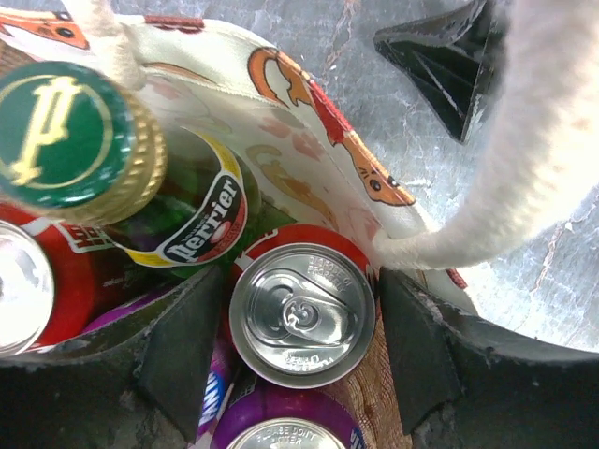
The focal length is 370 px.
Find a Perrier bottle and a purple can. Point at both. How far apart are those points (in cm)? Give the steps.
Perrier bottle: at (88, 159), depth ≈ 5.8 cm
Purple can: at (267, 415), depth ≈ 14.0 cm
Difference in the image plane ≈ 8.7 cm
Depth difference = 14.0 - 5.8 = 8.2 cm
Straight-line distance = √(difference in the image plane² + depth difference²) = √(8.7² + 8.2²) = 12.0 cm
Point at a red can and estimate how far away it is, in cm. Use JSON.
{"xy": [65, 275], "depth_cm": 13.5}
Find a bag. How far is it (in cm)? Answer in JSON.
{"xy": [211, 77], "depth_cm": 11.5}
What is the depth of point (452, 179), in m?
0.247
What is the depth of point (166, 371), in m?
0.087
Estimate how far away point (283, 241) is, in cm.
14.0
